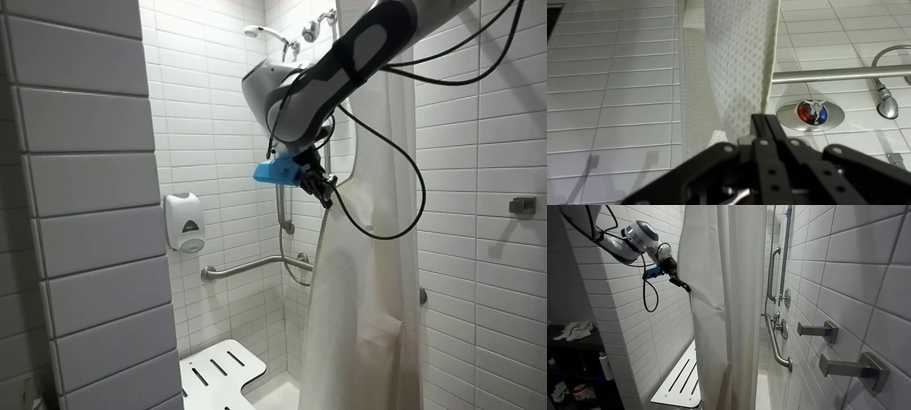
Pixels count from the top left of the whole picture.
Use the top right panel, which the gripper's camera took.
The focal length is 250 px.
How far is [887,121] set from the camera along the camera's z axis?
2.587 feet

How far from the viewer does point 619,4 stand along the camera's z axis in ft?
3.662

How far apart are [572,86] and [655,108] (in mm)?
307

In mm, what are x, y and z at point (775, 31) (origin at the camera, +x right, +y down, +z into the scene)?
(32, -50, 177)

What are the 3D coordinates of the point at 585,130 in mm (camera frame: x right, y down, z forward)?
(-424, 83, 727)

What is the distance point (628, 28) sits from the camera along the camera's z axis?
1.018 meters

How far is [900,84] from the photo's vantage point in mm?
884

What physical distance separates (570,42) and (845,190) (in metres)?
1.120

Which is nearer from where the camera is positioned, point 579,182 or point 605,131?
point 579,182

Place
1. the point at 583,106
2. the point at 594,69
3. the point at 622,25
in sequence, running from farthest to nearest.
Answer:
the point at 622,25 > the point at 594,69 > the point at 583,106

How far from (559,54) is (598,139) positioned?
0.431 metres

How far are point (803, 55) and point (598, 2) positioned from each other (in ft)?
3.049

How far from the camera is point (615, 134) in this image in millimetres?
722

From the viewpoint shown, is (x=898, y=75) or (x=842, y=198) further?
(x=898, y=75)

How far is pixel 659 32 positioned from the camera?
39.64 inches

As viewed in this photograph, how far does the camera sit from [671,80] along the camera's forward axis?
0.853 meters

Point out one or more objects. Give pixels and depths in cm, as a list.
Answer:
- valve (809, 114): 75.9 cm

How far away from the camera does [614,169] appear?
0.658m
